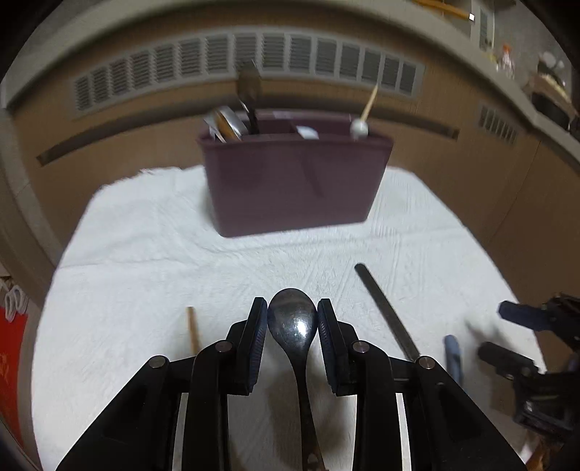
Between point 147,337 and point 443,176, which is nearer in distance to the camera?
point 147,337

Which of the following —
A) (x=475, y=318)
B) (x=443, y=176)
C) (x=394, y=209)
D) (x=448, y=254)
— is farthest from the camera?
(x=443, y=176)

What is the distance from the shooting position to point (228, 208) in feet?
0.658

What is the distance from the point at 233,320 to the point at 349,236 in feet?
0.497

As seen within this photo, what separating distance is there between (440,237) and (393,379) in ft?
0.863

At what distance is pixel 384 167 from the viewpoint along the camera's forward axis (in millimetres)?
210

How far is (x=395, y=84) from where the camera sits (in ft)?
0.874

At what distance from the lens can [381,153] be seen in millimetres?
192

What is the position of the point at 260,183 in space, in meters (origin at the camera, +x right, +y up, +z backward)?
(-0.026, 0.054, -0.189)

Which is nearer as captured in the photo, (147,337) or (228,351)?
(228,351)

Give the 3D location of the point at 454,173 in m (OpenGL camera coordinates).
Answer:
(0.402, 0.175, -0.419)

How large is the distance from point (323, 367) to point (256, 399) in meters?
0.053

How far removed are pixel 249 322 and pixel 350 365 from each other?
51 millimetres

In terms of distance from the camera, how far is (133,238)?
0.701ft

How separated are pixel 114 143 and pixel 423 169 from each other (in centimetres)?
58.8

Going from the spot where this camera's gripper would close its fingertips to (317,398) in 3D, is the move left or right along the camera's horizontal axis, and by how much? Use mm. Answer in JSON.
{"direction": "right", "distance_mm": 19}

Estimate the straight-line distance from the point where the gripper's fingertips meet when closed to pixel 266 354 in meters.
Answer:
0.052

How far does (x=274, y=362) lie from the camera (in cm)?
14.5

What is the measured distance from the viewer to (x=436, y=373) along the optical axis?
0.059 m

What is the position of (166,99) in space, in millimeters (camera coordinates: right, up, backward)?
(-175, 206, -228)

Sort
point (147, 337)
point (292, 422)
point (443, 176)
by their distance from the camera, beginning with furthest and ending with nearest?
point (443, 176) > point (147, 337) > point (292, 422)

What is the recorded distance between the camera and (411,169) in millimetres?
396

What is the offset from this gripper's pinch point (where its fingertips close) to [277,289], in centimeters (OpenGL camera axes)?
(-1.1, -0.3, -5.9)

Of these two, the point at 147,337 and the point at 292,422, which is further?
the point at 147,337

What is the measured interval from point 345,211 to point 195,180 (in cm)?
21.6

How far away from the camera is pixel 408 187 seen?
33.8 cm

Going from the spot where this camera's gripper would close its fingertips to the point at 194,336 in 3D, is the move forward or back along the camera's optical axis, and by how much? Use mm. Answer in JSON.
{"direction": "forward", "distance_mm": 21}
